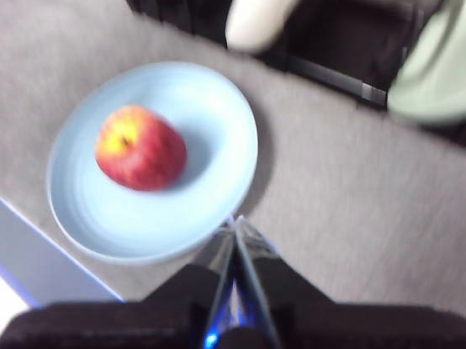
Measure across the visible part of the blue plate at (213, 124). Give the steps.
Physical size: about 20.3 cm
Opposite edges: (70, 237), (236, 85)
Size in the image = sqrt((236 - 70)^2 + (237 - 85)^2) = 225 px
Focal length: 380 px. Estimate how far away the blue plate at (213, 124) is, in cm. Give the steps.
Distance = focal length * physical size / size in the image = 380 * 20.3 / 225 = 34.3 cm
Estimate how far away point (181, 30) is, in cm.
44.7
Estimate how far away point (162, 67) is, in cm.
39.8
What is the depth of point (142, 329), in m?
0.05
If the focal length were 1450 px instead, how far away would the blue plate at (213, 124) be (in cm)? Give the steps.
Distance = focal length * physical size / size in the image = 1450 * 20.3 / 225 = 130.8 cm
